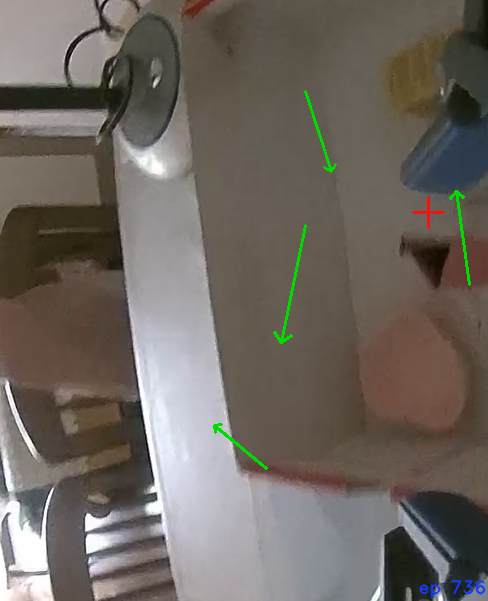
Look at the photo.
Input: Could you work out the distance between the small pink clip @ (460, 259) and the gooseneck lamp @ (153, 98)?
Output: I'd say 32.8 cm.
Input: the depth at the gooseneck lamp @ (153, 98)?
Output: The depth is 50.8 cm.
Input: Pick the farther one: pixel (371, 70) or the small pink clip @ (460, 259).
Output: The more distant is pixel (371, 70).
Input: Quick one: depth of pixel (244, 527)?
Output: It's 52.0 cm away.
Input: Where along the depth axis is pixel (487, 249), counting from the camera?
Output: It's roughly 29.0 cm from the lens.
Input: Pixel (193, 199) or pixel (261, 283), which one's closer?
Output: Pixel (261, 283) is nearer.
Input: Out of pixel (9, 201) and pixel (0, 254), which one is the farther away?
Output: It's pixel (9, 201).
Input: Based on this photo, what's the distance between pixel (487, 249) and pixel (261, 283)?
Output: Straight line: 12.8 cm.
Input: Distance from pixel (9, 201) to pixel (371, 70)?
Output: Straight line: 186.4 cm.
